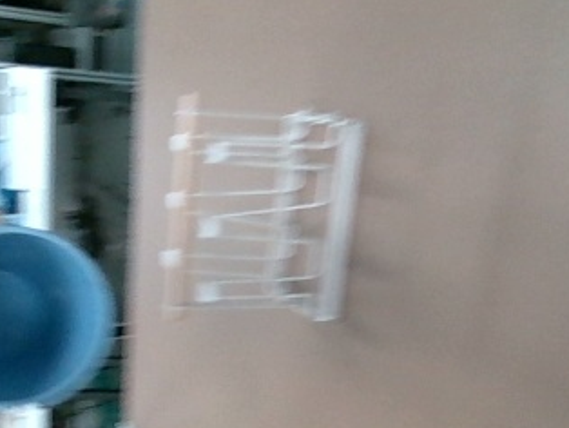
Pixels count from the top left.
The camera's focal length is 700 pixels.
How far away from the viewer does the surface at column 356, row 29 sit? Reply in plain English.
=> Approximately 32.9 inches.
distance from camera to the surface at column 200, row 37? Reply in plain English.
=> Maybe 49.0 inches.
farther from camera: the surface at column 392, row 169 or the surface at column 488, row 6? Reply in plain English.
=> The surface at column 392, row 169 is further away.
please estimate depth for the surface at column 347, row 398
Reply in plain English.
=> 32.9 inches from the camera.
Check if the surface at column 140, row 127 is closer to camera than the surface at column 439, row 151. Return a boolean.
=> false
